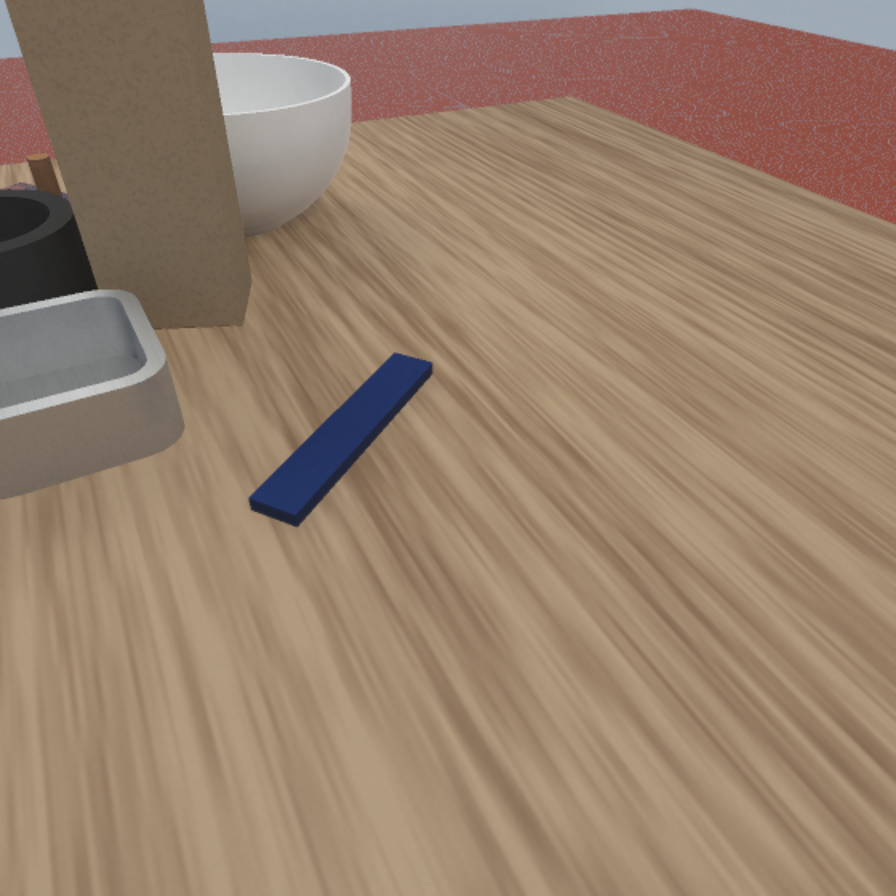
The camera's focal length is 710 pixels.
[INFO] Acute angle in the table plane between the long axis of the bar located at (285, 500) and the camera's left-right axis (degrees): 65
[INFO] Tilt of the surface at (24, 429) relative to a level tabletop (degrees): 90
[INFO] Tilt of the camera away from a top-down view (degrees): 51
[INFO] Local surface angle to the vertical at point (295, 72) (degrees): 1
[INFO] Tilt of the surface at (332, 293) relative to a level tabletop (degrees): 0
